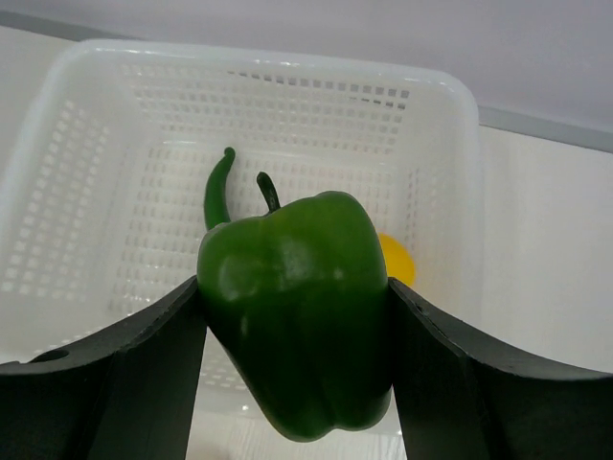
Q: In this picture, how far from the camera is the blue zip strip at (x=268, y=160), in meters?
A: not visible
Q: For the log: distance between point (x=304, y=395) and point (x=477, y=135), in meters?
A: 0.232
